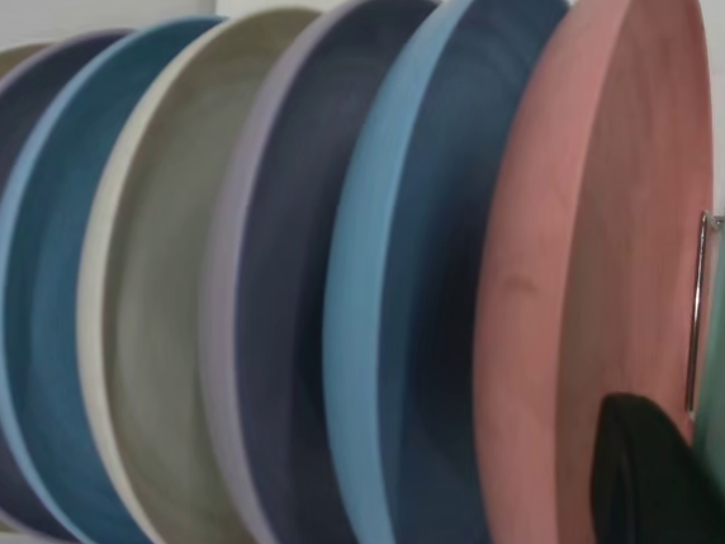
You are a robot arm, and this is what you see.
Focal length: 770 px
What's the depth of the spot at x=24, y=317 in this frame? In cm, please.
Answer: 21.1 centimeters
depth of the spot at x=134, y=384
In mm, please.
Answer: 208 millimeters
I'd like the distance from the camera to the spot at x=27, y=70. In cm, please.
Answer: 25.2 centimeters
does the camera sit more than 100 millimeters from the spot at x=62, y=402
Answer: yes
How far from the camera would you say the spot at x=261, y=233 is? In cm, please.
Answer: 19.7 centimeters
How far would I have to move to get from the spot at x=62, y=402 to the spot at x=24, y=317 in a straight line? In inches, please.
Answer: 1.0 inches
